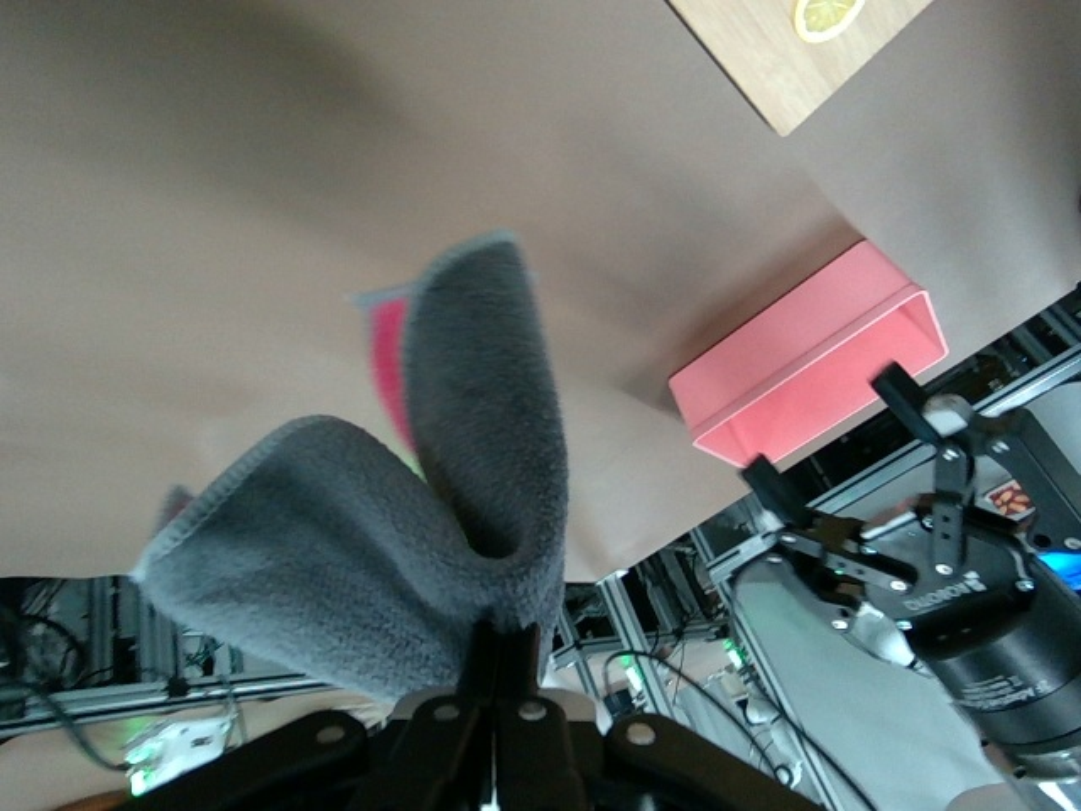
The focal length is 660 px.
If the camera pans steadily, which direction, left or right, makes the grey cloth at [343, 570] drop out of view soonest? right
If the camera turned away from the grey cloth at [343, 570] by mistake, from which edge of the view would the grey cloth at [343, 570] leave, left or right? left
